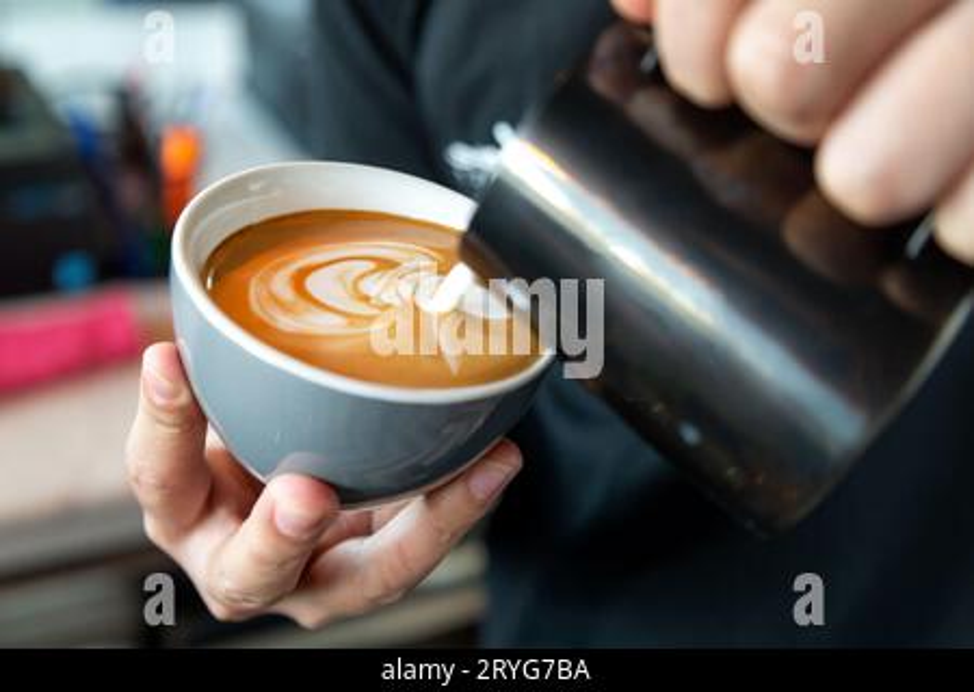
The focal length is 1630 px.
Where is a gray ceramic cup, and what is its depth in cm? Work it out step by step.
Location: (314, 396)
Edges: (206, 189), (427, 487)
Span in the image = √((427 - 206)² + (487 - 189)²) = 371 px
Actual span ≈ 9.5 cm
Depth = focal length × actual span / span in the image = 1630 × 9.5 / 371 = 41.7 cm
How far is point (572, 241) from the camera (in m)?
0.40
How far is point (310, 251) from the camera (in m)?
0.48
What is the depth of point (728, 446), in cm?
40.2
